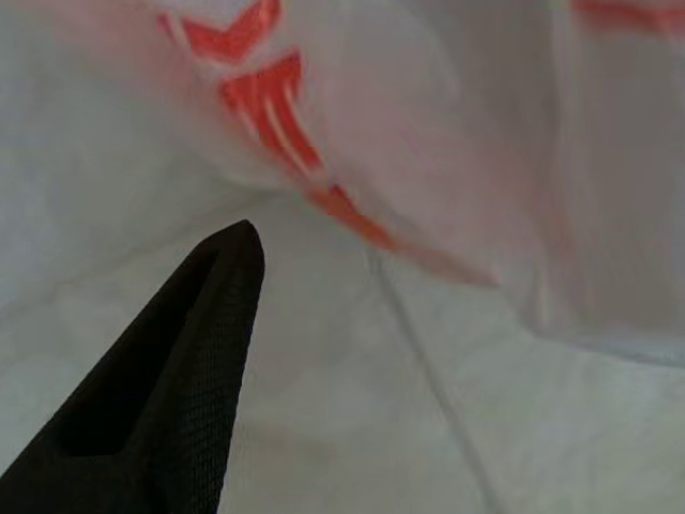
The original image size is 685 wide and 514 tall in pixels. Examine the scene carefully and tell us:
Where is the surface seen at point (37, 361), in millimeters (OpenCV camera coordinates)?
(-107, 37, 271)

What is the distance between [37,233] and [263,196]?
3.03 inches

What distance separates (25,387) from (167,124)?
107 mm

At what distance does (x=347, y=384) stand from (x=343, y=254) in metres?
0.056

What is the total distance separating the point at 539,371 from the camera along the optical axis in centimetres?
32.1

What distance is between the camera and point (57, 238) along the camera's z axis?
0.265 meters

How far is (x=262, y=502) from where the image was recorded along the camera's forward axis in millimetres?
299

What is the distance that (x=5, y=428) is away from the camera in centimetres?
27.5

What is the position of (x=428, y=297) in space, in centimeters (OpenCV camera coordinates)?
(3.7, 1.7, 29.9)

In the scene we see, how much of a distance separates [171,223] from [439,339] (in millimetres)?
119

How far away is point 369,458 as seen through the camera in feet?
1.007

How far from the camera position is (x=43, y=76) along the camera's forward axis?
0.837 ft

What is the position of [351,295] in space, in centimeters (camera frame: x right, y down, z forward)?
(0.4, 1.5, 29.0)

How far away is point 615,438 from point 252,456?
0.593 ft

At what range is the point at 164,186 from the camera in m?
0.267

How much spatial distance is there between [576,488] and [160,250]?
0.754 ft

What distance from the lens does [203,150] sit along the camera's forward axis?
0.878 feet

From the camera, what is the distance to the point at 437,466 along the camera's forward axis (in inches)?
12.48
